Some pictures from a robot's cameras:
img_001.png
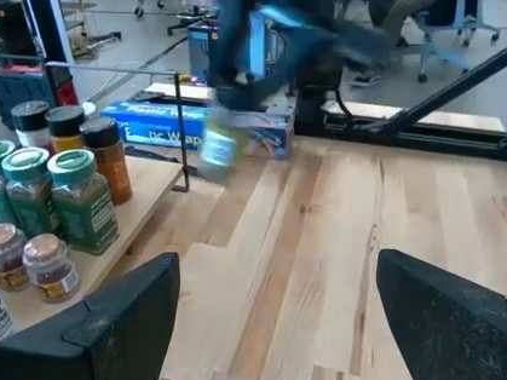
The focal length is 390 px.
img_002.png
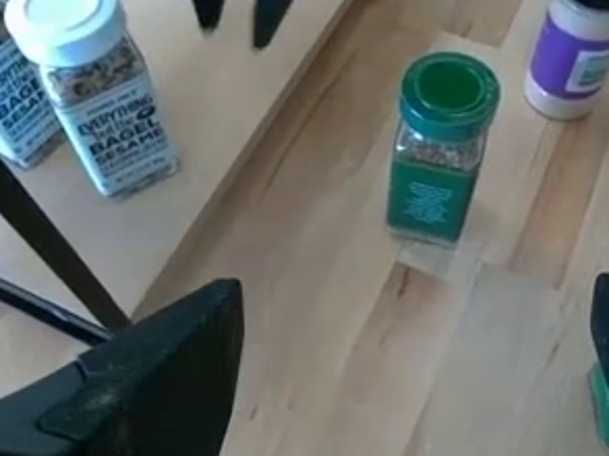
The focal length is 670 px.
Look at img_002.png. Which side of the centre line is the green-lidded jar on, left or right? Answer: right
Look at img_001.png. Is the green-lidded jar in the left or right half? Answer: left
